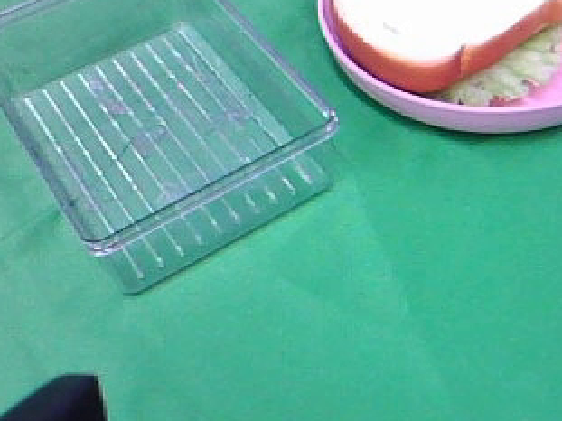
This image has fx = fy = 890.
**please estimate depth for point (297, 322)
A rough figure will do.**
42 cm

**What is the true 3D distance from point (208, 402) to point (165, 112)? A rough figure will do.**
19 cm

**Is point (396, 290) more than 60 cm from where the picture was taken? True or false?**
false

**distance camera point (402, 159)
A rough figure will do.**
48 cm

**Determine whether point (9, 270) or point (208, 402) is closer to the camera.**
point (208, 402)

